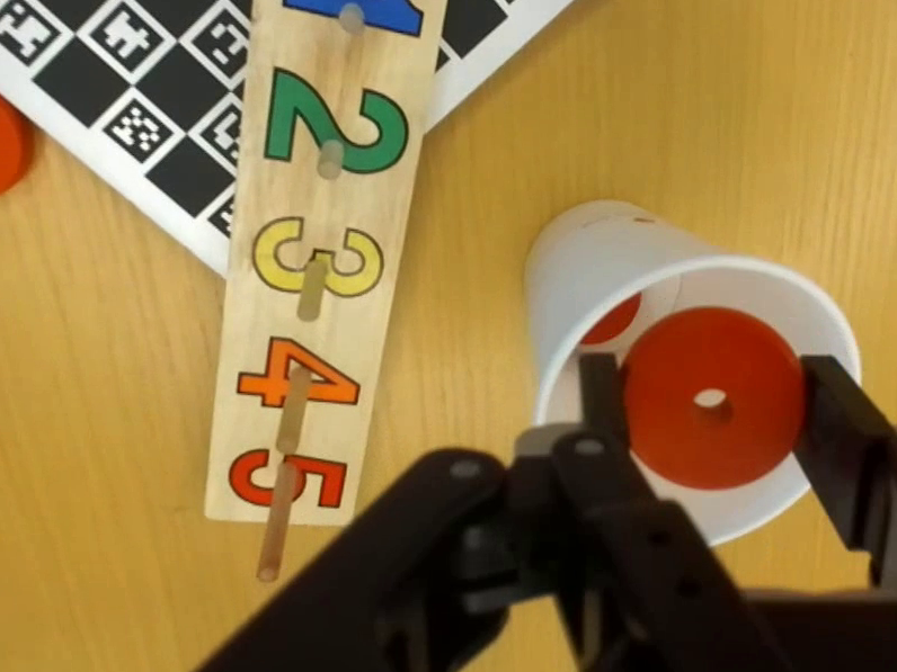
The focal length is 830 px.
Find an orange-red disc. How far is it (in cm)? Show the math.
Location: (709, 364)
Edges: (711, 307), (717, 489)
Size in the image = √((717 - 711)² + (489 - 307)²) = 182 px
Actual size ≈ 3.7 cm
Distance = focal length · actual size / size in the image = 830 · 3.7 / 182 = 16.9 cm
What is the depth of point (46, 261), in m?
0.271
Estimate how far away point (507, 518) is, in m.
0.116
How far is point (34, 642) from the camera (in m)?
0.323
